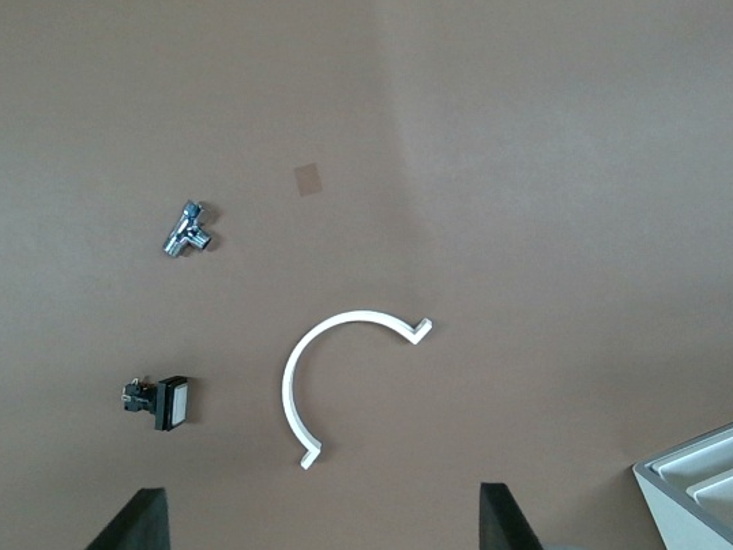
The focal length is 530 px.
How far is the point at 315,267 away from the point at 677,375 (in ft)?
1.307

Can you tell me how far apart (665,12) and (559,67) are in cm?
12.0

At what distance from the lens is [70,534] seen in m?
0.549

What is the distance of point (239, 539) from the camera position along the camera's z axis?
0.552m

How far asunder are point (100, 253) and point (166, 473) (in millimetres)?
242

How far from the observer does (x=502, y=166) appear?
546mm

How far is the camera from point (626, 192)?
0.548 meters

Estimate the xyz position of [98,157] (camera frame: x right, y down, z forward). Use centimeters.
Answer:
(-27.4, -12.1, 54.0)

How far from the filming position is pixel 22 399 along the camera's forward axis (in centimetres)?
54.5

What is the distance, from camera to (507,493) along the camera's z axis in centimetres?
14.0

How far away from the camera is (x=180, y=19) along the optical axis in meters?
0.538

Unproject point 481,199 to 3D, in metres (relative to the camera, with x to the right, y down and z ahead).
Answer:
(0.118, -0.077, 0.546)

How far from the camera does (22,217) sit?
21.28 inches

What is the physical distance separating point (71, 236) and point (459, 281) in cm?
40.5

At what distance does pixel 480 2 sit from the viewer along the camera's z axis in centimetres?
54.1

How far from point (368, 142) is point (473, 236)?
144mm

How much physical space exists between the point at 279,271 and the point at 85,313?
8.24 inches

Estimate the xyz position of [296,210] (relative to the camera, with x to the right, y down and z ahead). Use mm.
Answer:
(-72, -66, 544)
